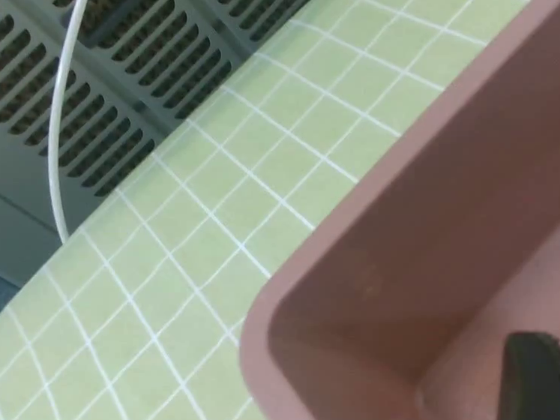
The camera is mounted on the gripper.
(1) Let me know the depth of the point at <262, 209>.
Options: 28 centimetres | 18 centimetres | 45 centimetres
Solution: 45 centimetres
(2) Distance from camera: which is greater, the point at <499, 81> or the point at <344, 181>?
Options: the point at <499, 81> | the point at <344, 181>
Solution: the point at <344, 181>
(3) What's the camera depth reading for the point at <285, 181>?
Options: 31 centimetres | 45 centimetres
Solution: 45 centimetres
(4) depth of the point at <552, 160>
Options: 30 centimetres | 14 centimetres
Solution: 30 centimetres
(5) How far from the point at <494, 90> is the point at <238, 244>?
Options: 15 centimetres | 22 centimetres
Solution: 22 centimetres
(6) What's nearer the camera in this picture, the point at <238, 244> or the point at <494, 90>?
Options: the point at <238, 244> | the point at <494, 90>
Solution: the point at <494, 90>
